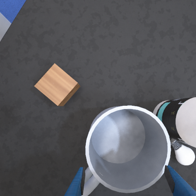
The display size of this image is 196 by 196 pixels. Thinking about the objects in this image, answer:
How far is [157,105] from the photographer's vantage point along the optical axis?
0.829ft

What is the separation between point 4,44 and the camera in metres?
0.256

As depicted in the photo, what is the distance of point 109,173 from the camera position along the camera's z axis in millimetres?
199

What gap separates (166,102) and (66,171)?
157mm

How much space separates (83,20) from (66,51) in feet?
0.163

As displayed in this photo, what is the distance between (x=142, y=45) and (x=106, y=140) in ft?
0.459

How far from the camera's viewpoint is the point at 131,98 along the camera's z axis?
0.253 meters

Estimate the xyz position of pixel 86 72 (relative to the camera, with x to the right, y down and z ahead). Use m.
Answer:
(-0.016, -0.035, 0.255)

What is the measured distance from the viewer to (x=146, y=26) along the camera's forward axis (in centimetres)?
25.9

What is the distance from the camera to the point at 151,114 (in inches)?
6.65

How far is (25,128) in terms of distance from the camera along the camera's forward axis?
0.820ft

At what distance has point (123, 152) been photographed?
245mm

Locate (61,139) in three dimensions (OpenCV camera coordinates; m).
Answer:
(-0.049, 0.055, 0.249)

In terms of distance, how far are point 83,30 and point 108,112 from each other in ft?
0.467

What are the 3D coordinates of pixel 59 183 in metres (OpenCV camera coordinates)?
(-0.050, 0.111, 0.246)

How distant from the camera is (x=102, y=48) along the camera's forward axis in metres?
0.257

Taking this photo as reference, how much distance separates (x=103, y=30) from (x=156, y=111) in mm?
133
